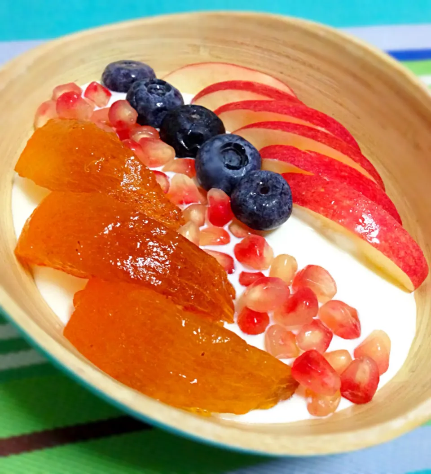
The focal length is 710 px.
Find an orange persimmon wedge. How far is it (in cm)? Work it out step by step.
Position in the image: (173, 352)
Endpoints: (75, 311), (285, 398)
Apparent size = sqrt((285 - 75)^2 + (398 - 311)^2) = 227 px
Actual size ≈ 5.0 cm
Distance from the camera = focal length * actual size / apparent size = 710 * 5.0 / 227 = 15.6 cm
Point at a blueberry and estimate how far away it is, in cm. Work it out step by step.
Position in the image: (189, 129)
Endpoints: (160, 138), (219, 119)
Apparent size = sqrt((219 - 160)^2 + (138 - 119)^2) = 62 px
Actual size ≈ 1.8 cm
Distance from the camera = focal length * actual size / apparent size = 710 * 1.8 / 62 = 20.6 cm
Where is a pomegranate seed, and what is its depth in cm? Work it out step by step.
Position in the image: (316, 373)
Endpoints: (296, 358), (337, 391)
Apparent size = sqrt((337 - 296)^2 + (391 - 358)^2) = 53 px
Actual size ≈ 1.2 cm
Distance from the camera = focal length * actual size / apparent size = 710 * 1.2 / 53 = 16.1 cm
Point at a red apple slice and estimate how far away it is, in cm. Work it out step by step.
Position in the image: (308, 143)
Endpoints: (234, 131), (380, 177)
Apparent size = sqrt((380 - 234)^2 + (177 - 131)^2) = 153 px
Actual size ≈ 4.4 cm
Distance from the camera = focal length * actual size / apparent size = 710 * 4.4 / 153 = 20.4 cm
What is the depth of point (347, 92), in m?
0.228
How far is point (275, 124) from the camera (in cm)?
20.8
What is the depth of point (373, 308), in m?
0.182
